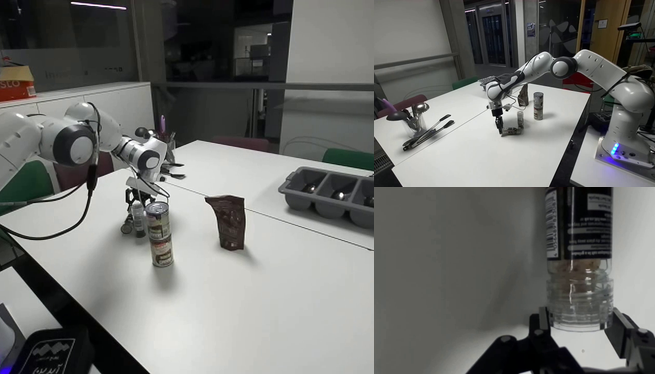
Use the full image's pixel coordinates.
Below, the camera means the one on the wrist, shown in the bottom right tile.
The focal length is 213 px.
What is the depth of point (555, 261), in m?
0.13
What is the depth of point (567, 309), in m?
0.13
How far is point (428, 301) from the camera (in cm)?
13.2
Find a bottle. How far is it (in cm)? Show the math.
Location: (579, 222)
Opposite edges: (546, 258), (611, 258)
Size in pixels = 611 - 546 = 65 px
Physical size ≈ 3.9 cm
Depth = focal length * physical size / size in pixels = 213 * 3.9 / 65 = 12.8 cm
